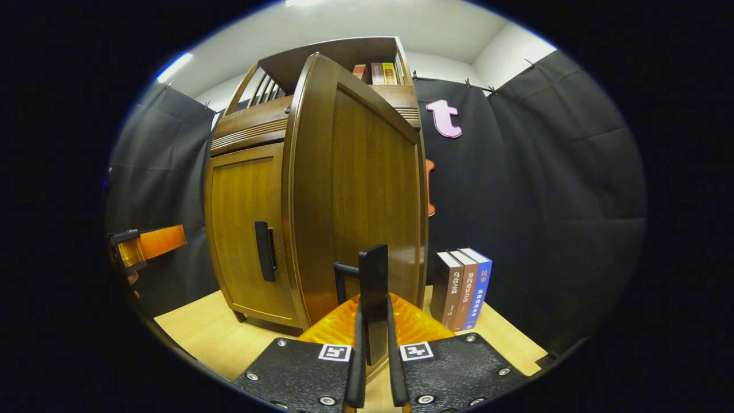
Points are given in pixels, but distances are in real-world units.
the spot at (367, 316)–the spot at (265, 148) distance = 17.1 in
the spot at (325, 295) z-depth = 5.8 in
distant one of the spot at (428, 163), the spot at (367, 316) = The spot at (428, 163)
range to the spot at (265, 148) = 14.4 in
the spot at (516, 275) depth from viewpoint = 27.2 in
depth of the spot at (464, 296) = 15.2 in
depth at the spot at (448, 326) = 15.5 in
